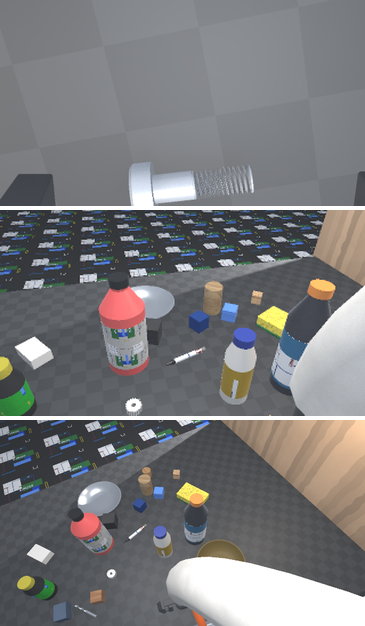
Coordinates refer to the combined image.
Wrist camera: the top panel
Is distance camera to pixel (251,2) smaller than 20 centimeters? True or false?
True

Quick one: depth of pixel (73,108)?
13.1 centimeters

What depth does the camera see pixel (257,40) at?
12.6 centimeters

